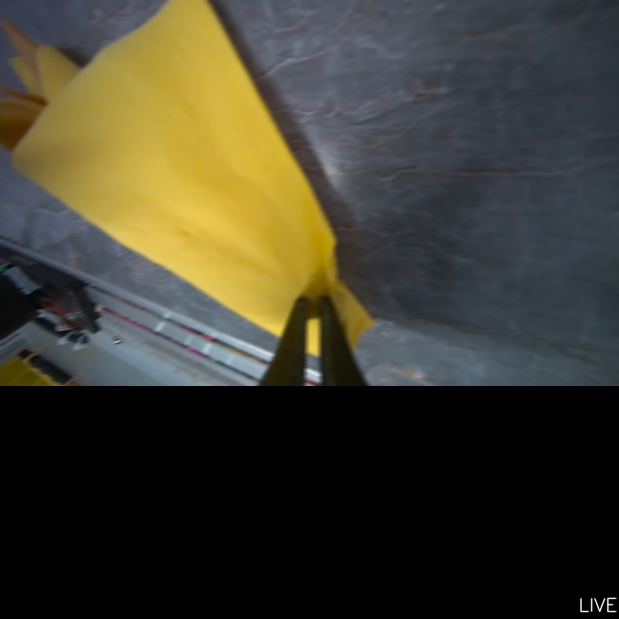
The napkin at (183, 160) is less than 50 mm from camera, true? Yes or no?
No
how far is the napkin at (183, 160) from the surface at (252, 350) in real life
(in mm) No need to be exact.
135 mm or so.
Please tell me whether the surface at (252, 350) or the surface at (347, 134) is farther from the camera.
I'd go with the surface at (252, 350).
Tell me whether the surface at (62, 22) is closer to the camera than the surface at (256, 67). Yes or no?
No
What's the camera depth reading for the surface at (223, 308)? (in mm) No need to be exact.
It's about 140 mm away.
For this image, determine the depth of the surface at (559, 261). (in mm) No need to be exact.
Around 65 mm.
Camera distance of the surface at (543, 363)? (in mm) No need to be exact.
The camera is 79 mm from the surface at (543, 363).
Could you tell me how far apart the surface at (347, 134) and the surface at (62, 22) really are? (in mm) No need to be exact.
I get 132 mm.
